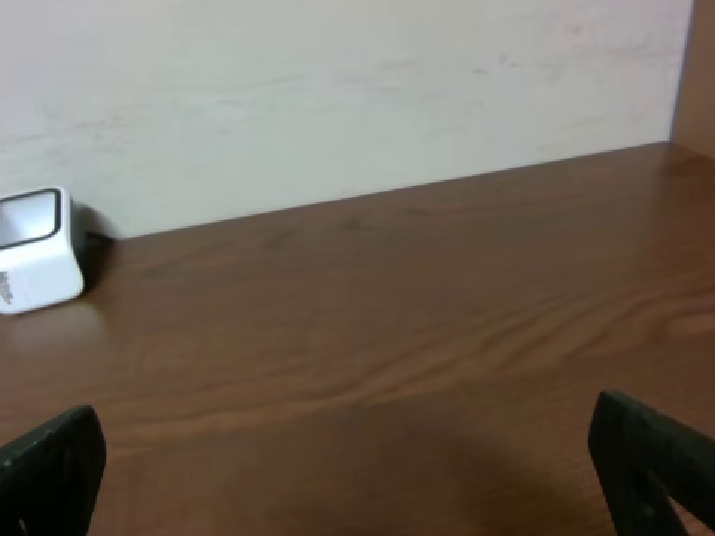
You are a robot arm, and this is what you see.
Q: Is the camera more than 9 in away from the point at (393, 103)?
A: Yes
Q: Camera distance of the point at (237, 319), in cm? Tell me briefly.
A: The point at (237, 319) is at a depth of 41.6 cm.
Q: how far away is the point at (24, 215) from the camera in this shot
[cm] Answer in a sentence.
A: From where the picture was taken, the point at (24, 215) is about 47.1 cm away.
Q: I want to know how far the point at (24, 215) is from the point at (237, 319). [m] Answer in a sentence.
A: The vector from the point at (24, 215) to the point at (237, 319) has a length of 0.258 m.
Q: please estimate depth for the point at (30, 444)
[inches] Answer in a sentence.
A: From where the picture was taken, the point at (30, 444) is about 2.8 in away.
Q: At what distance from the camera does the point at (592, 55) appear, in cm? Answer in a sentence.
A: The z-distance from the camera to the point at (592, 55) is 56.4 cm.
